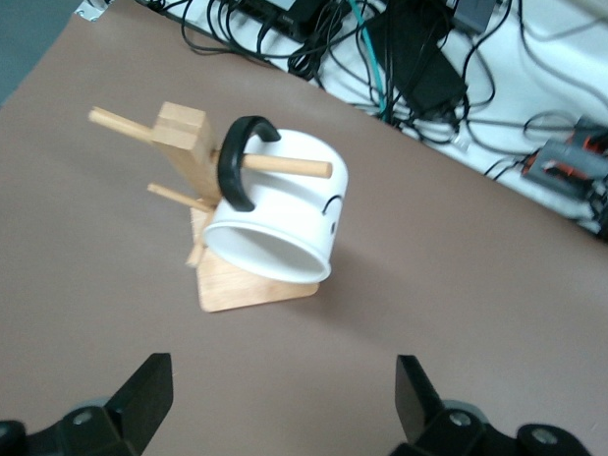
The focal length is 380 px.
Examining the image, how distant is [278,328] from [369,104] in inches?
14.55

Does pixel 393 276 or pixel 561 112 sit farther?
pixel 561 112

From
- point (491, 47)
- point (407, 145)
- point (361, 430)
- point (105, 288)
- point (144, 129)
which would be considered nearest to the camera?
point (144, 129)

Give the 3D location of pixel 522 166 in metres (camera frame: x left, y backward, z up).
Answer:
(-0.332, -0.573, 0.093)

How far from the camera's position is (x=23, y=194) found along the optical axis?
55.8 centimetres

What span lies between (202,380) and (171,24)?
1.829 ft

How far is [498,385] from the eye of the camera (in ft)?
1.617

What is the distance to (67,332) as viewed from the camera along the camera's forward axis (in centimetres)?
51.1

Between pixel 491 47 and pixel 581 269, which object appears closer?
pixel 581 269

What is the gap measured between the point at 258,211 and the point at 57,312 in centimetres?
43.1

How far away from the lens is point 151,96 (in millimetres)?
595

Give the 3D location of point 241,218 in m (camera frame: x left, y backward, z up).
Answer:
(0.040, -0.243, 0.006)

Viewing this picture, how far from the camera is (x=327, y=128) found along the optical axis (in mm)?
579

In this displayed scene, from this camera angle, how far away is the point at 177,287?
1.725 feet

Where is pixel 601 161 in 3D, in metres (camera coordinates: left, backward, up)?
(-0.412, -0.519, 0.092)

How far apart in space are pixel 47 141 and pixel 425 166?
57.2 cm

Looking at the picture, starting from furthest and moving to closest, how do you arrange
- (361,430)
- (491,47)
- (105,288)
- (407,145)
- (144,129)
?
(491,47)
(407,145)
(105,288)
(361,430)
(144,129)

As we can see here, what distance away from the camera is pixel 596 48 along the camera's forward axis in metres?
0.621

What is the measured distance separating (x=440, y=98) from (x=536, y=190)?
0.200 m

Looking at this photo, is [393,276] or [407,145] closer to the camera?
[393,276]

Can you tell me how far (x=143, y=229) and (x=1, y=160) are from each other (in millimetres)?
248

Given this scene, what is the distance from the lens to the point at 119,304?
0.520 m

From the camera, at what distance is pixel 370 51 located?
0.574 meters
